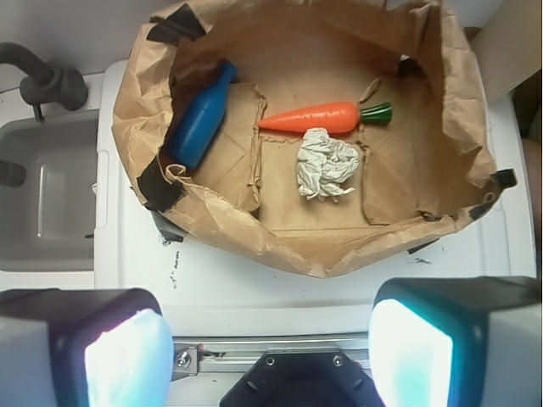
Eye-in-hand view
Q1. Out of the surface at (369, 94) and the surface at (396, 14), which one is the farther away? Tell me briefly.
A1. That's the surface at (369, 94).

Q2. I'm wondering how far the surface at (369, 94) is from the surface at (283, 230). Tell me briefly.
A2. Roughly 15.8 cm.

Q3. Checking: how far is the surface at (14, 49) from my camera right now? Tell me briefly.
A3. About 23.4 cm from the camera.

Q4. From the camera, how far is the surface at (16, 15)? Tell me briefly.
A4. Depth: 22.4 cm.

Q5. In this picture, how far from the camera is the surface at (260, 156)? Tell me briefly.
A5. 28.0 cm, roughly.

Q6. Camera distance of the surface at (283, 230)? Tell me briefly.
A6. Roughly 27.1 cm.

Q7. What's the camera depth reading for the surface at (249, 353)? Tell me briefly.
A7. It's 26.2 cm away.

